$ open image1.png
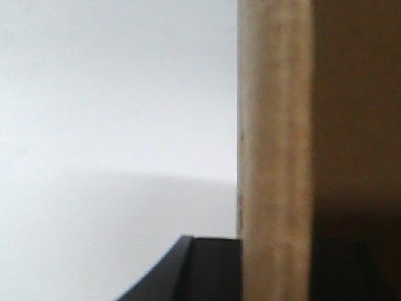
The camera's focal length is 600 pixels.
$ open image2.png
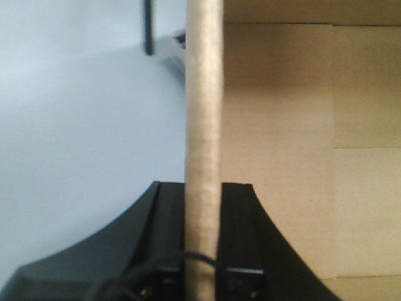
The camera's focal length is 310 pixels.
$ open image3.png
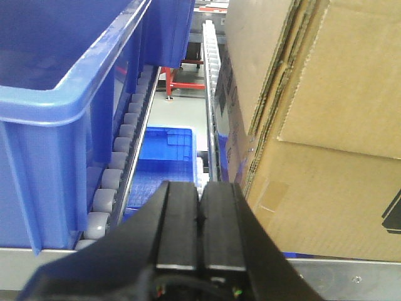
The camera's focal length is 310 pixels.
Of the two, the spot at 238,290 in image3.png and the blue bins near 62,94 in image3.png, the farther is the blue bins near 62,94 in image3.png.
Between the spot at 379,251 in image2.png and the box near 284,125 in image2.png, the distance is 157mm.
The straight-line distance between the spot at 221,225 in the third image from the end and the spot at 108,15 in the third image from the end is 162mm.
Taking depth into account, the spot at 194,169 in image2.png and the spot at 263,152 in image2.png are 223mm apart.
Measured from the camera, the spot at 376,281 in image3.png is 332mm away.
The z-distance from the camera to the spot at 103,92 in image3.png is 319mm.
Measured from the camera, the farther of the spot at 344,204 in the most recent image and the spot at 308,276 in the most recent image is the spot at 308,276 in the most recent image.
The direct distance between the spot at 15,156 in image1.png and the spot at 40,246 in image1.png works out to 60mm.
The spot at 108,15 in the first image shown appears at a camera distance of 410mm.
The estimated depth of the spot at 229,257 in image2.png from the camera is 76mm.
